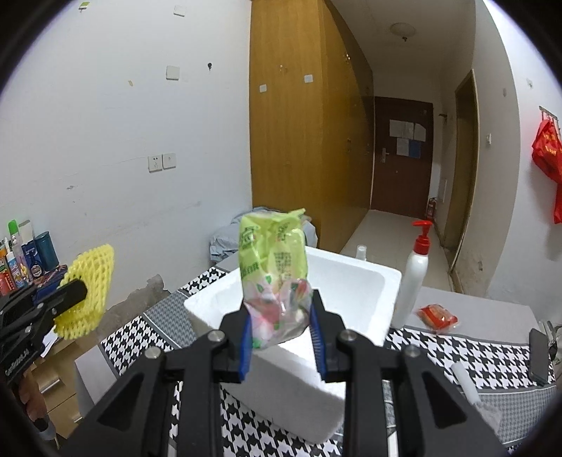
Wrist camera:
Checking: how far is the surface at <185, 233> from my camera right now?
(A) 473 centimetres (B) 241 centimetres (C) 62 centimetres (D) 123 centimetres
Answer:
D
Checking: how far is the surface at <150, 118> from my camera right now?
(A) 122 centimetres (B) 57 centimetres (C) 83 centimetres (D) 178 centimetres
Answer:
C
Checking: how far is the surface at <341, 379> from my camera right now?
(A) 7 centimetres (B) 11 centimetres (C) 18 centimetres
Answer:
A
